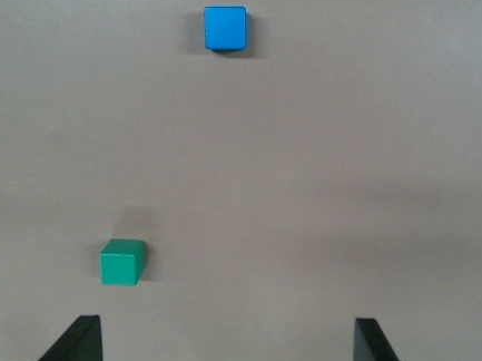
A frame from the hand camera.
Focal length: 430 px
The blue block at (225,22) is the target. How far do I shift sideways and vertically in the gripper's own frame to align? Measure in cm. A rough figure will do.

Left by 3 centimeters and up by 20 centimeters

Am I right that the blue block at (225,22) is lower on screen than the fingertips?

No

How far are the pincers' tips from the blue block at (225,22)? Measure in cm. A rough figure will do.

Roughly 43 centimeters

